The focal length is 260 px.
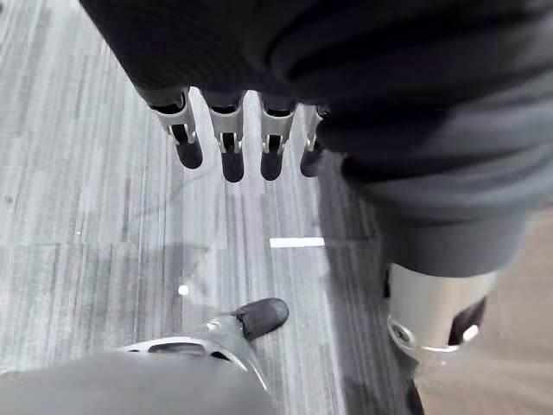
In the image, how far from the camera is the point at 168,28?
59 millimetres

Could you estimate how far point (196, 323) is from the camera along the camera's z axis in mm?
521

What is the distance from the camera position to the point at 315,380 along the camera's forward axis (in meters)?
0.52

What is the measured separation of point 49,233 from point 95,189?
12.0cm

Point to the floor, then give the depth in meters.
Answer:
(87, 217), 0.551 meters

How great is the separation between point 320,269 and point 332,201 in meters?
0.17

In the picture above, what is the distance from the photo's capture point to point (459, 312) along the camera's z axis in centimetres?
6.4

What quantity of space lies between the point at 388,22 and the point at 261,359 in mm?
575

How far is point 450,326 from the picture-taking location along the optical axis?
0.07 m

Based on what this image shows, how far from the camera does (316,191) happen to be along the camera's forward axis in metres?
0.65

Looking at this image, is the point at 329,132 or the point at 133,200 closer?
the point at 329,132

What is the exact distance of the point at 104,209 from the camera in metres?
0.56

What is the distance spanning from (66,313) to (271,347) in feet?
1.29

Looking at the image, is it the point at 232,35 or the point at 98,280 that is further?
the point at 98,280

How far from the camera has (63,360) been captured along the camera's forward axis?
467 mm

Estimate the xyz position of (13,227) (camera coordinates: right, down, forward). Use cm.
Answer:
(-54.0, 2.4, 52.2)

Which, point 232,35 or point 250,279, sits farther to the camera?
point 250,279

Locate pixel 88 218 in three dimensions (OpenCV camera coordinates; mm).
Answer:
(-407, 5, 550)
